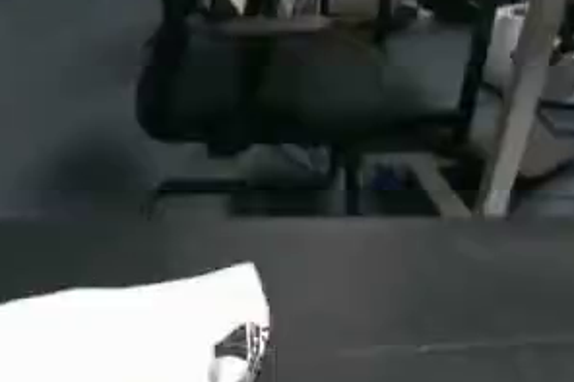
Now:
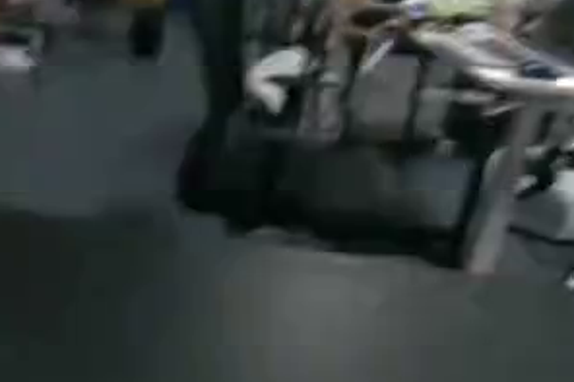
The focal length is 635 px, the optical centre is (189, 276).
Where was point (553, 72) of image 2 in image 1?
out of view
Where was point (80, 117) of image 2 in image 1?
[16, 46]
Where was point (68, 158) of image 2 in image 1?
[10, 95]
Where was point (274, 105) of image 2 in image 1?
out of view
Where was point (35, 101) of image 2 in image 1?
out of view
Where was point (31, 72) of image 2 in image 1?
out of view
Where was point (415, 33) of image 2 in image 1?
out of view
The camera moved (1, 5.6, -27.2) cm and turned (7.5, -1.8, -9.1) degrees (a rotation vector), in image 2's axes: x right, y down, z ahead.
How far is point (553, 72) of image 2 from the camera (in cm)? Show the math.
Same point in image 1: out of view, so can't triangulate
Depth by eye: about 137.8 cm
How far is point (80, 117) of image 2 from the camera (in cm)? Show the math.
Same point in image 1: (16, 46)
Lens distortion: small
Without the rotation = (16, 46) rotated by (-7.5, 1.8, 9.1) degrees = (74, 116)
Shift in x = 74 - 80 = -6 px, too small to triangulate
Depth by eye: about 373.0 cm
